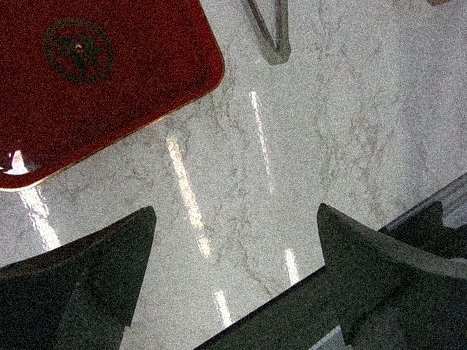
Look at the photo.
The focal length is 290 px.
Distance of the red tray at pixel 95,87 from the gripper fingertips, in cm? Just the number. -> 19.7
